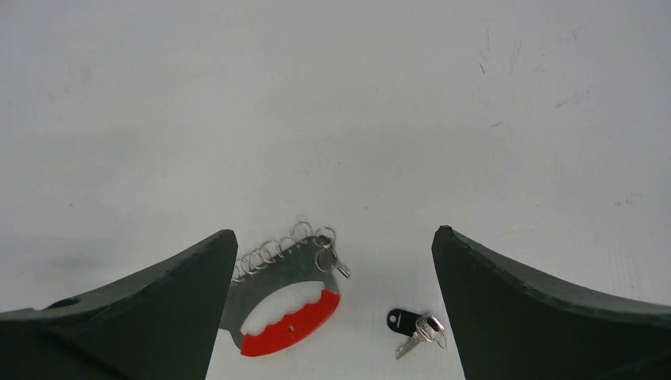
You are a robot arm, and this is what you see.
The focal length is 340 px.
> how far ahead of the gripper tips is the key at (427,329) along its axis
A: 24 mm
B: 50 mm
A
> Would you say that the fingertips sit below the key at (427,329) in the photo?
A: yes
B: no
B
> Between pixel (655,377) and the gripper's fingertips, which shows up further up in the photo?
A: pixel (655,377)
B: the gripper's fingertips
B
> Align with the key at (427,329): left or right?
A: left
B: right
B
